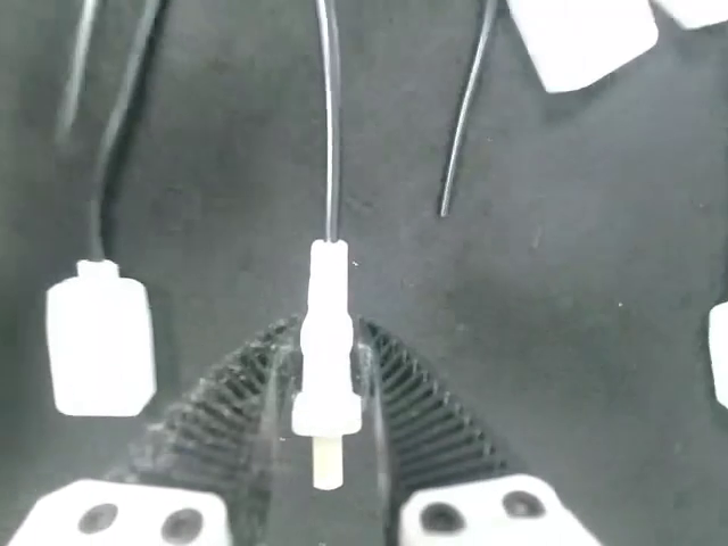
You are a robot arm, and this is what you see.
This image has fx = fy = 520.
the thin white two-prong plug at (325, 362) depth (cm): 11.9
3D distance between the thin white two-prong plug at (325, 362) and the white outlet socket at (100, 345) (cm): 11.3
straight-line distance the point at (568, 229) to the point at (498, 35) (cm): 7.8
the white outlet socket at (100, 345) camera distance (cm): 19.0
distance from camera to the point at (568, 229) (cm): 20.6
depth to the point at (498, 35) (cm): 18.8
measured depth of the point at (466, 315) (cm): 21.2
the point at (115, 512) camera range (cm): 7.5
